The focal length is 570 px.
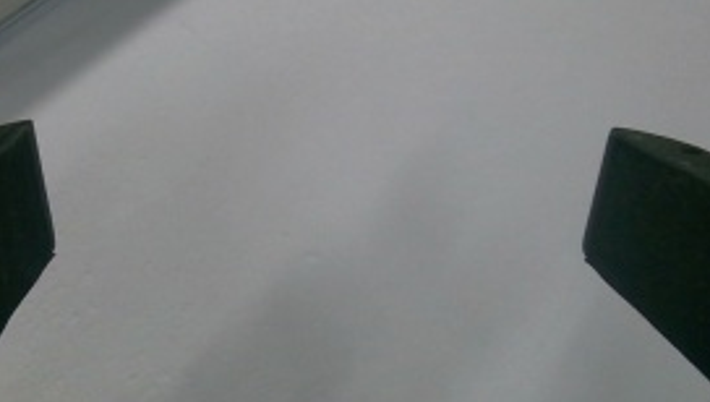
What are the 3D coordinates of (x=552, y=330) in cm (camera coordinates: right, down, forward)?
(5.0, 3.3, 15.6)

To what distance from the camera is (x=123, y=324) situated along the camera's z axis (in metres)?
0.148

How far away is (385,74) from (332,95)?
20 millimetres

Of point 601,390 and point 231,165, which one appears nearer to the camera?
point 601,390

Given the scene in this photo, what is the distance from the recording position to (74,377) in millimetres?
141

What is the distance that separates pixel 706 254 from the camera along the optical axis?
0.264 feet

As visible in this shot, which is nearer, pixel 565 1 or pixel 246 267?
pixel 246 267

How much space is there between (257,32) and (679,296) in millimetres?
156

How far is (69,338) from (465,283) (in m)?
0.107

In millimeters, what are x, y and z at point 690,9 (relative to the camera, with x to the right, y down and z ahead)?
(118, -69, 213)

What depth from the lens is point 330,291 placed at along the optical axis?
15.6cm

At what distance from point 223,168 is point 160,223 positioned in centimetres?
2.5

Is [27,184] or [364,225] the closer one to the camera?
[27,184]

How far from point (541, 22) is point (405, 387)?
13.6 centimetres

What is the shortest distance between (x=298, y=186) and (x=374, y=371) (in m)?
0.057

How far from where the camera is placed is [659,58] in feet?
0.661

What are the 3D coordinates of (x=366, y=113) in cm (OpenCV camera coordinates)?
(0.3, -2.8, 18.4)

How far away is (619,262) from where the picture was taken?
9.7 cm

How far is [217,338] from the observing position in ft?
0.487

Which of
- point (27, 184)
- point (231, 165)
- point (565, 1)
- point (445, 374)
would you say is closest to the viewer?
point (27, 184)

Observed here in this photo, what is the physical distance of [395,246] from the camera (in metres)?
0.164

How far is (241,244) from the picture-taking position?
161 mm

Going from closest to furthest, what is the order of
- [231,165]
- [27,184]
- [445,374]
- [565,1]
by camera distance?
[27,184] < [445,374] < [231,165] < [565,1]
